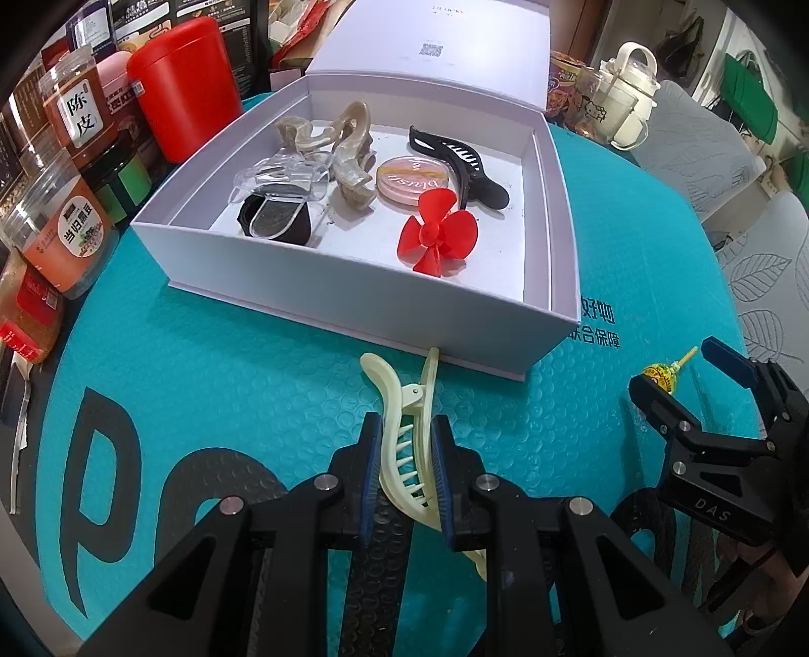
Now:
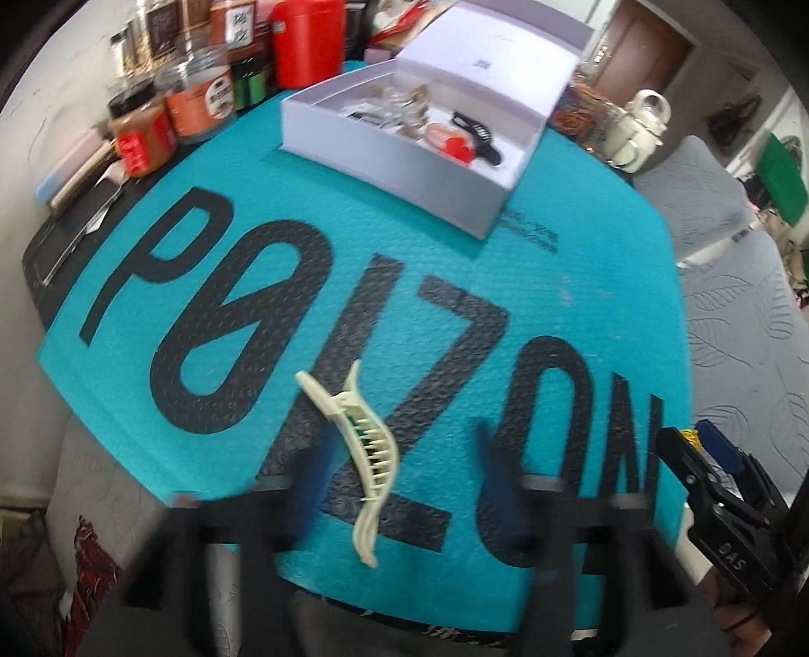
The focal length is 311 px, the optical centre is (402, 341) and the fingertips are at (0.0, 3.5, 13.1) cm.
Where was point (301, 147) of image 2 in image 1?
[192, 283]
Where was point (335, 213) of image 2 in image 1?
[271, 421]
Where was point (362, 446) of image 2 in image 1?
out of view
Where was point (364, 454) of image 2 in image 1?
out of view
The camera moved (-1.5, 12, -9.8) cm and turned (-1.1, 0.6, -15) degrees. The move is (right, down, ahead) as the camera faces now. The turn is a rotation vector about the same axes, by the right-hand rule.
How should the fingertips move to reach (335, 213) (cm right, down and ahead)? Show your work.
Match in image 1: (271, 421)
Lens distortion: too large to triangulate
Estimated depth ≈ 23.1 cm
Right of the camera ≈ -5.4 cm
Down from the camera ≈ -10.3 cm
From the fingertips = (right, down, depth) - fingertips = (-5.4, -10.3, 23.1) - (0.0, 3.5, 13.1) = (-5.4, -13.8, 10.0) cm
Between the fingers? no
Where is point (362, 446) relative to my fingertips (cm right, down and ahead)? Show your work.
Match in image 1: out of view, so can't triangulate
Estimated depth ≈ 15.9 cm
Right of the camera ≈ -2.1 cm
Down from the camera ≈ 5.6 cm
From the fingertips = (right, down, depth) - fingertips = (-2.1, 5.6, 15.9) - (0.0, 3.5, 13.1) = (-2.1, 2.1, 2.8) cm
Between the fingers? no
